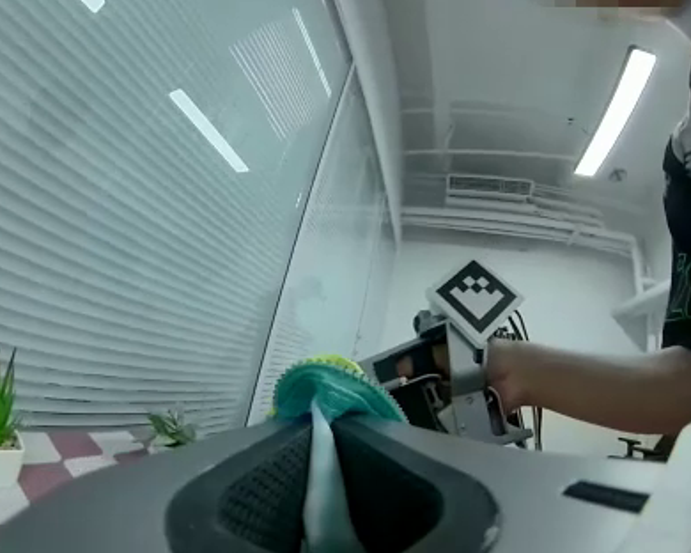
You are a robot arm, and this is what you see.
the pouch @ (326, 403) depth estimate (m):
0.099
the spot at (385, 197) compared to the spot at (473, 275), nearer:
spot at (473, 275)
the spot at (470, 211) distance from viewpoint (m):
2.758
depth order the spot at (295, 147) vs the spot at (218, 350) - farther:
spot at (295, 147)
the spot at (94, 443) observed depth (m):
0.239
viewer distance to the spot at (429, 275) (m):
2.965
